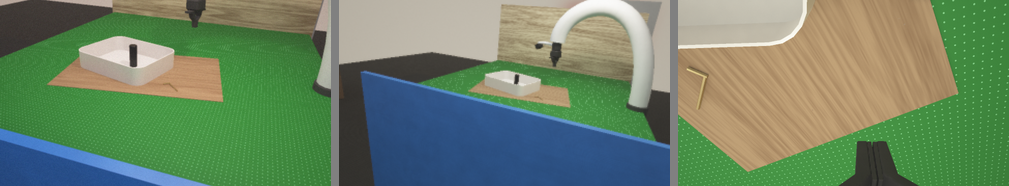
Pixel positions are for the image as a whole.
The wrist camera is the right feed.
the hex key left/right of gripper:
left
distance from camera to the hex key:
246 mm
